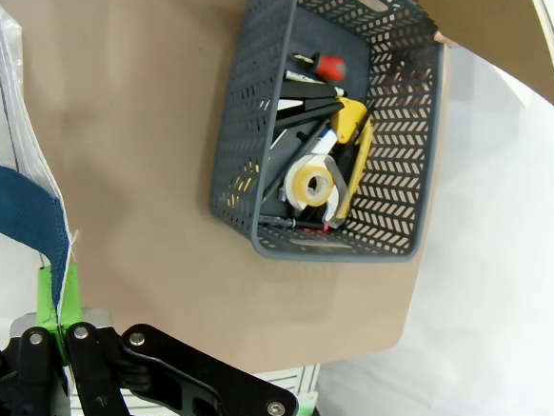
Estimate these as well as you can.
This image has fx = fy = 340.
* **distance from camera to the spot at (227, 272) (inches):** 15.0
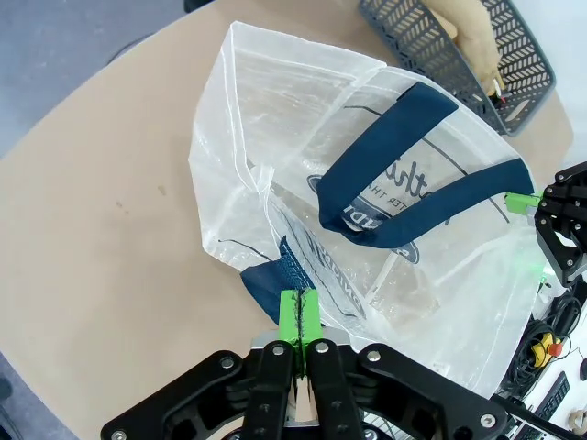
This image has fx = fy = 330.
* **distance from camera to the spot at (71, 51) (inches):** 42.3
